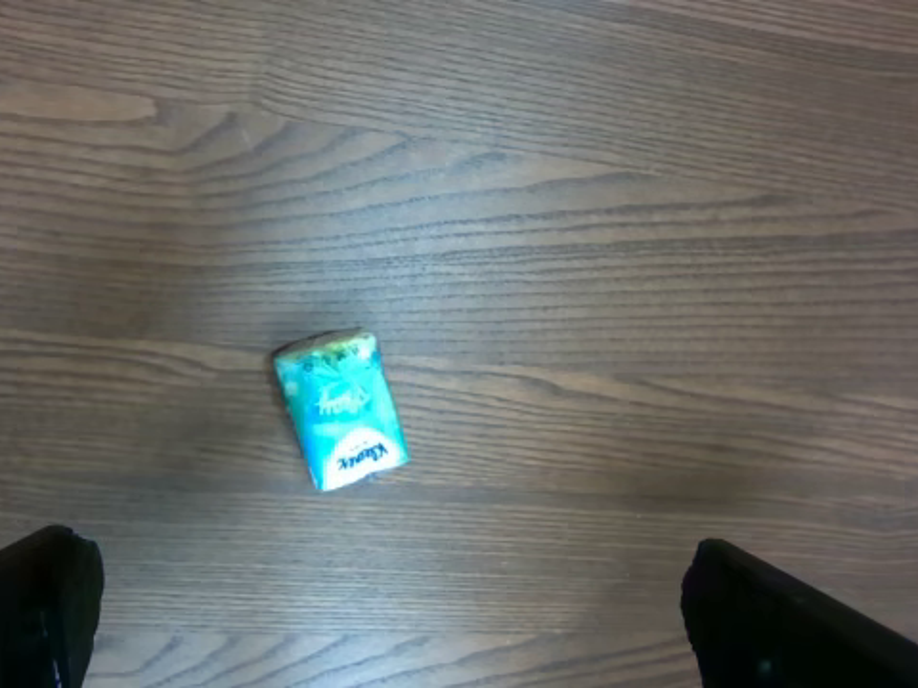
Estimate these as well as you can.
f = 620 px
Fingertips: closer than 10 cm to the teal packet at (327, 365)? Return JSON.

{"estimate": false}

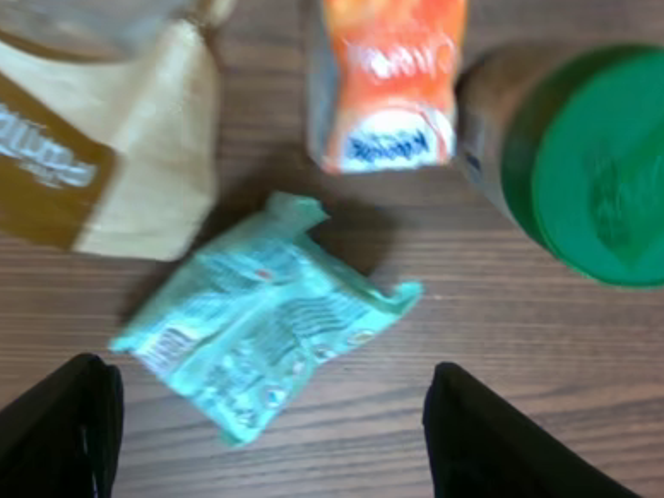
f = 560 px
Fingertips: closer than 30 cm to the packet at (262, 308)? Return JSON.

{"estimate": true}

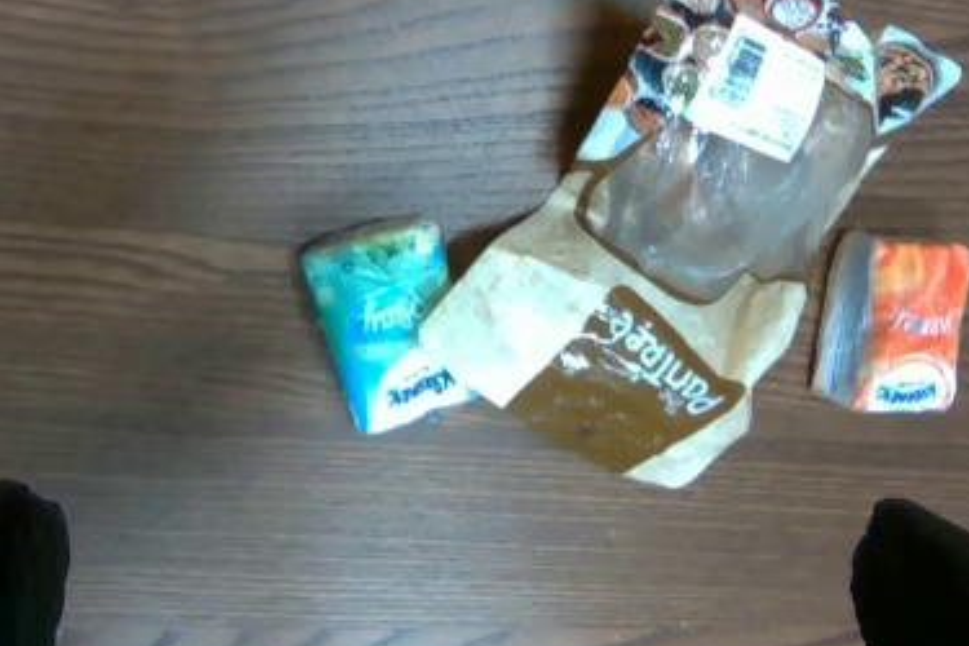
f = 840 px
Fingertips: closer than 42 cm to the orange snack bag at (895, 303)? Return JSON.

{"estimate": true}

